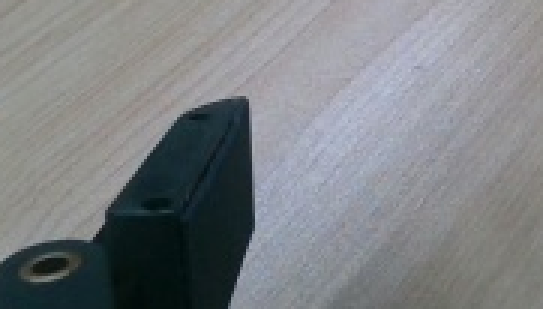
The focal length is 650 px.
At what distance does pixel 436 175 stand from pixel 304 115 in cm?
3.3

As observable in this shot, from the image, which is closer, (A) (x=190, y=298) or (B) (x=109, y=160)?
(A) (x=190, y=298)

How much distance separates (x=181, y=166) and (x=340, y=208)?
61mm

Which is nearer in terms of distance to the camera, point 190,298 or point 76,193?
point 190,298

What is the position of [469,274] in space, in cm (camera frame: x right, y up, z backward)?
(3.9, -2.4, -12.6)

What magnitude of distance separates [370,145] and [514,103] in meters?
0.036

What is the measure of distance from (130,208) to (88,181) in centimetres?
7.8

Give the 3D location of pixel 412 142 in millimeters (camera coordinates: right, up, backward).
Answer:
(32, 3, -143)

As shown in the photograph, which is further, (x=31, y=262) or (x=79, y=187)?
(x=79, y=187)

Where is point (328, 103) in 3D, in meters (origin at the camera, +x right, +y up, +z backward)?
(0.014, 0.012, -0.151)

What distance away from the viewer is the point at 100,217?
0.467 feet

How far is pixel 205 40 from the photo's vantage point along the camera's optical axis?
0.166 metres

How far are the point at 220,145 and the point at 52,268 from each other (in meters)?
0.026

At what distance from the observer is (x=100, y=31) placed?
0.171 meters

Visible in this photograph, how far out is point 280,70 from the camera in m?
0.158

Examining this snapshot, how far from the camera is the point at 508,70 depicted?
0.151 m

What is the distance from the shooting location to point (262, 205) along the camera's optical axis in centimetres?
13.9

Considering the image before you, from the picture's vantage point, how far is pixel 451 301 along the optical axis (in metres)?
0.123

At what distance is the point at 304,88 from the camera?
0.507ft

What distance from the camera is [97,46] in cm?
16.8

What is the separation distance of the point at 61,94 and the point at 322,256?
75 millimetres
